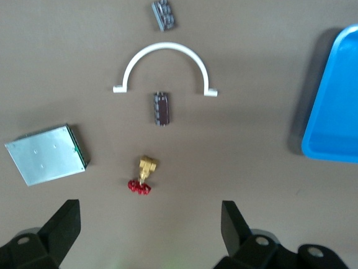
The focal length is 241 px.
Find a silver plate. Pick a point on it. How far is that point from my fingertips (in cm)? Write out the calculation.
Where the fingertips would meet: at (150, 213), depth ≈ 16.4 cm
Silver plate: at (46, 153), depth ≈ 47.2 cm
Ahead = object depth − fingertip depth = 47.2 − 16.4 = 30.8 cm
Right of the fingertips ≈ -22.4 cm
Down from the fingertips ≈ -0.1 cm
Total distance = √(ahead² + right² + down²) = √(30.8² + (-22.4)² + (-0.1)²) = 38.1 cm
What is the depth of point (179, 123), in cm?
49.9
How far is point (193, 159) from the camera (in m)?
0.526
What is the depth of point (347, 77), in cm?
47.7
